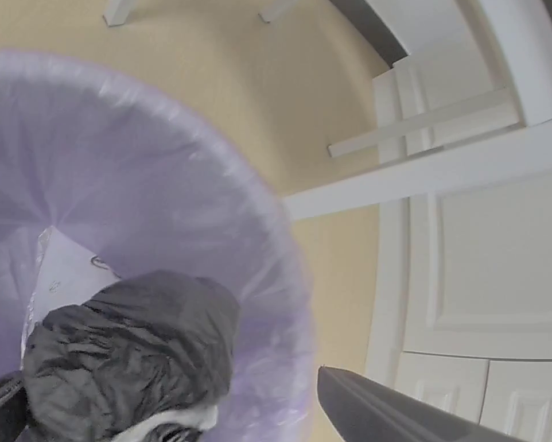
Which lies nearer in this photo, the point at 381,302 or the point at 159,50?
the point at 159,50

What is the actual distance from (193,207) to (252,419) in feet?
0.355

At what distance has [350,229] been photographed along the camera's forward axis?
0.681 meters

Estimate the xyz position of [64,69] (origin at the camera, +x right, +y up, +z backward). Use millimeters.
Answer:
(-65, 51, -73)

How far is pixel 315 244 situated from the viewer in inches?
22.50

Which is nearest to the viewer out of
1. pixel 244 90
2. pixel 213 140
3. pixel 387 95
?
pixel 213 140

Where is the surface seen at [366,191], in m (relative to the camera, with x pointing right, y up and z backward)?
(0.072, 0.023, -0.243)

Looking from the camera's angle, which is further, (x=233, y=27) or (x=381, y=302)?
(x=381, y=302)

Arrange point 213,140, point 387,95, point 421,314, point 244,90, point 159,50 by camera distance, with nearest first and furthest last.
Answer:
point 213,140 → point 159,50 → point 244,90 → point 421,314 → point 387,95

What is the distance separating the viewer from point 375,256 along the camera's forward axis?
2.469ft

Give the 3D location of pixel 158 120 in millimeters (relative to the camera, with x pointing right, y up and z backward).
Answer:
(-42, 39, -103)

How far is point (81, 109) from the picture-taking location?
88 mm

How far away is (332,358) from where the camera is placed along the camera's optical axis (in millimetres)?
566

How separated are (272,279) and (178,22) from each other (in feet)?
1.549

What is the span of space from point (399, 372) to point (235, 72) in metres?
0.661

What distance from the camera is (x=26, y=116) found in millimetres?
80

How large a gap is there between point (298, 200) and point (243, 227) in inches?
6.30

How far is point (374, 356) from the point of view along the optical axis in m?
0.652

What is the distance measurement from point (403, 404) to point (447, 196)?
0.699 m

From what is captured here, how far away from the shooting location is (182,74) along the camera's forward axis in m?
0.402

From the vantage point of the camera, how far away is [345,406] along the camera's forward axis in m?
0.083

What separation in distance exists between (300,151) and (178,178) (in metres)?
0.486

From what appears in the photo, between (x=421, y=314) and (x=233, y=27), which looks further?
(x=421, y=314)
